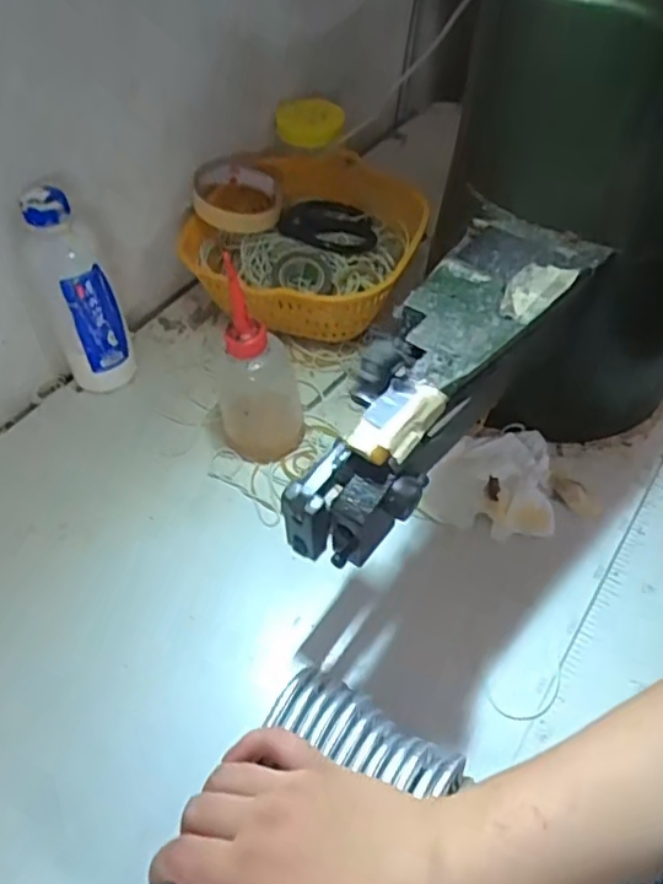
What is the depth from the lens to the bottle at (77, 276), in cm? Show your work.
Edges: (31, 187), (117, 388)
Real size parallel to the image plane: about 17.7 cm
Size in pixels = sqrt((117 - 31)^2 + (388 - 187)^2) = 219 px
Focal length: about 680 px
Distance = focal length * real size / size in pixels = 680 * 17.7 / 219 = 55.0 cm
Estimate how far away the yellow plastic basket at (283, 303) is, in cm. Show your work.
Edges: (177, 240), (423, 240)
Real size parallel to the image plane: about 23.6 cm
Size in pixels = 423 - 177 = 246 px
Distance = focal length * real size / size in pixels = 680 * 23.6 / 246 = 65.2 cm
